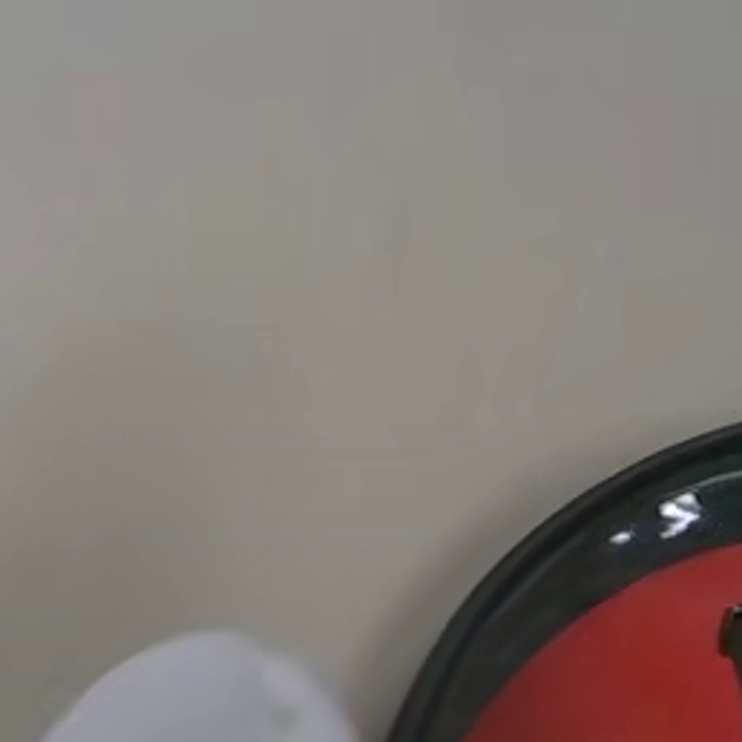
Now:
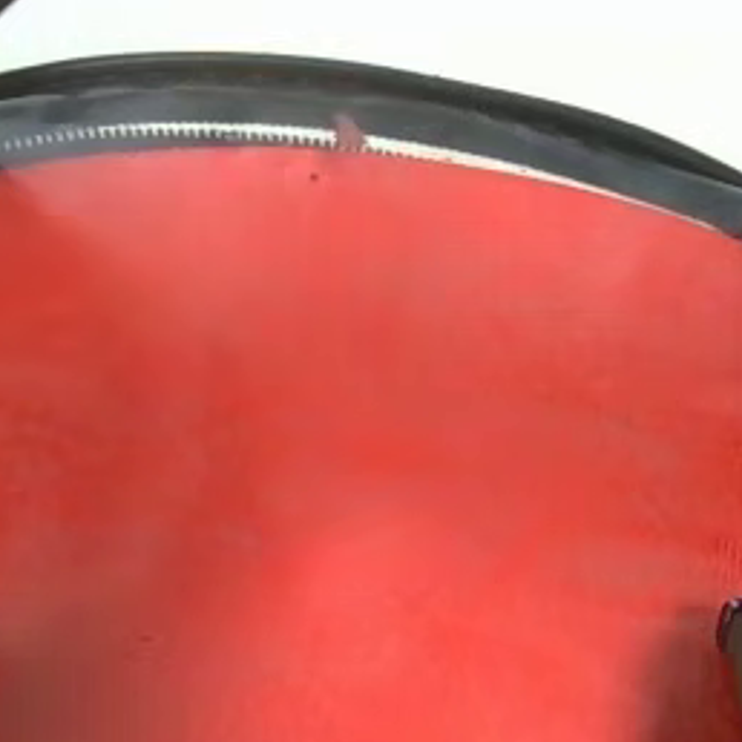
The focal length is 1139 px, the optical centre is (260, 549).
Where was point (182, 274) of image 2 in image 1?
out of view
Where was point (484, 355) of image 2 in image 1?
out of view
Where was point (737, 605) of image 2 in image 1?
on the gripper
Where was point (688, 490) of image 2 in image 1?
out of view
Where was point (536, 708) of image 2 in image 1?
out of view
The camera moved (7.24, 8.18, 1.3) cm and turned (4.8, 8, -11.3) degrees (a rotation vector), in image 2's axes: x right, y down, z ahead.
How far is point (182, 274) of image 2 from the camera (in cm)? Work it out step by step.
In image 1: out of view, so can't triangulate
Depth ≈ 13.4 cm
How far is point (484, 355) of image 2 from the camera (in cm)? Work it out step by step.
In image 1: out of view, so can't triangulate
Depth ≈ 12.6 cm
